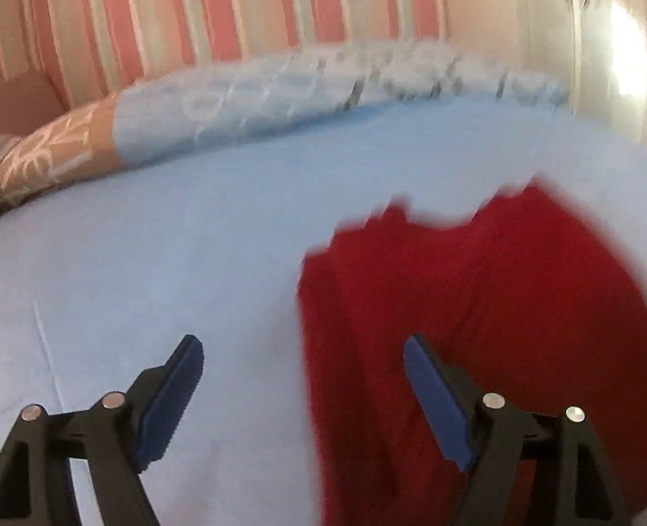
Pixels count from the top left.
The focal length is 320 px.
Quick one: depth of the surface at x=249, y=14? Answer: 45.2 in, roughly.
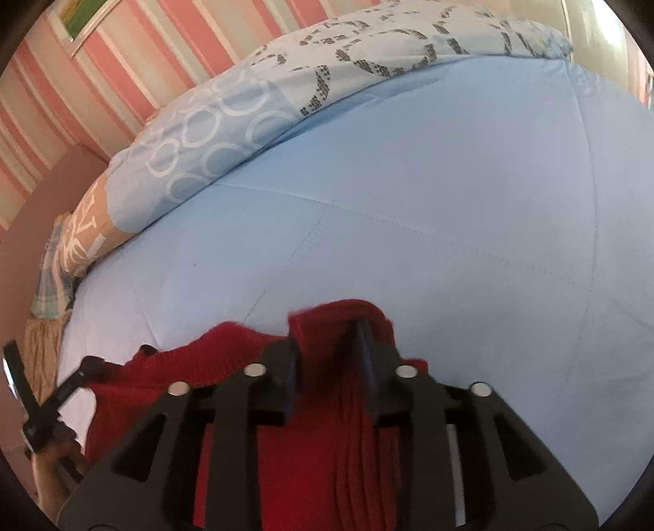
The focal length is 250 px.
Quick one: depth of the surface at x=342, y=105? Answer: 13.8 in, roughly.
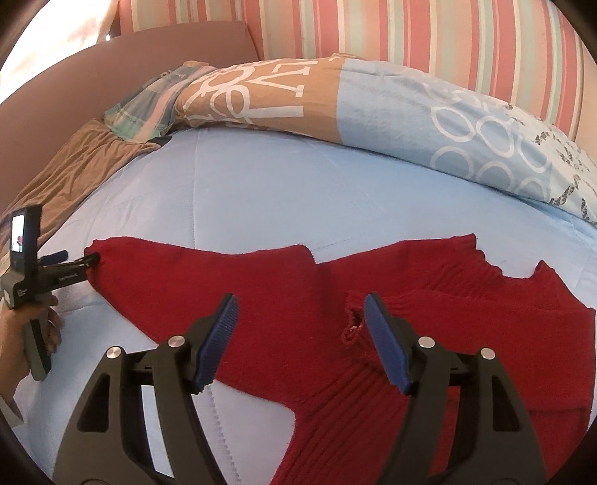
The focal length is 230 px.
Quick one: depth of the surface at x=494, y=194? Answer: 12.5 in, roughly.
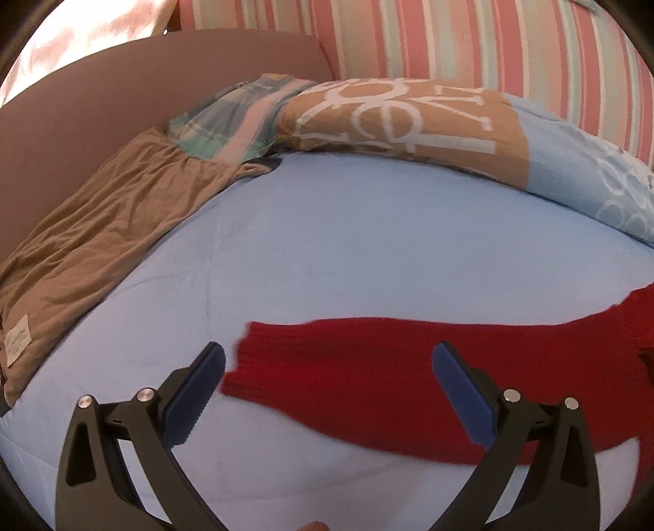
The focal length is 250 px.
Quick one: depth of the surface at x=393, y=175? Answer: 17.0 in, roughly.
